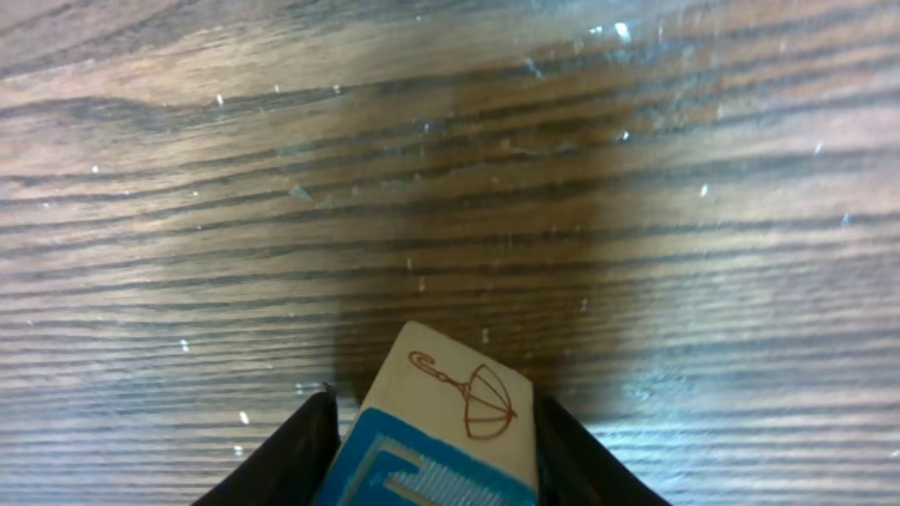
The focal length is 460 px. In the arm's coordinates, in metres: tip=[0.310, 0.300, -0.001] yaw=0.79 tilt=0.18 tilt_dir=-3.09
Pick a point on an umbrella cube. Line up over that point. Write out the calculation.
Umbrella cube: pixel (457, 387)
Going straight down, the gripper lands at: (444, 418)
Error right in the image ≈ 0.003 m
Error up in the image ≈ 0.013 m
Image right, in the arm's axes = (cos(yaw), sin(yaw)) = (cos(0.79), sin(0.79)) = (0.704, 0.710)
Image up, in the arm's axes = (-sin(yaw), cos(yaw)) = (-0.710, 0.704)
Move = error right · image right + error up · image up = 0.003 · (0.704, 0.710) + 0.013 · (-0.710, 0.704) = (-0.007, 0.011) m
New position = tip + move = (0.310, 0.300) + (-0.007, 0.011) = (0.303, 0.311) m
Length of the move = √((-0.007)² + 0.011²) = 0.013 m
Already lined up (within 0.02 m)? 0.013 < 0.02, so yes
